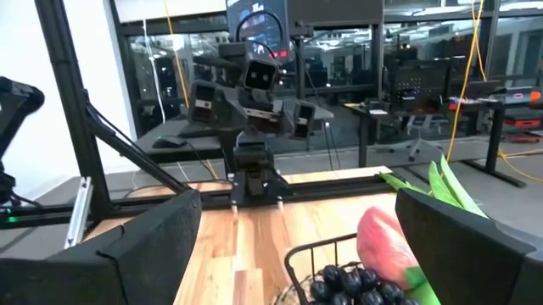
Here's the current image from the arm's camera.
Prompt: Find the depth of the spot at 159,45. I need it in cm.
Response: Roughly 332.5 centimeters from the viewpoint.

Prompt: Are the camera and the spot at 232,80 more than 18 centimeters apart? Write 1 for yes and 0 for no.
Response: 1

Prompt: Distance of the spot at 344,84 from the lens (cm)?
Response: The depth is 354.7 centimeters.

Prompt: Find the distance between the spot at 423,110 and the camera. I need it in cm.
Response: 215.0 centimeters, roughly.

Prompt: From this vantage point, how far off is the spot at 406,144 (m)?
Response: I'd estimate 3.451 meters.

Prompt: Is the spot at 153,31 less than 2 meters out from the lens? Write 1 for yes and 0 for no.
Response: 0

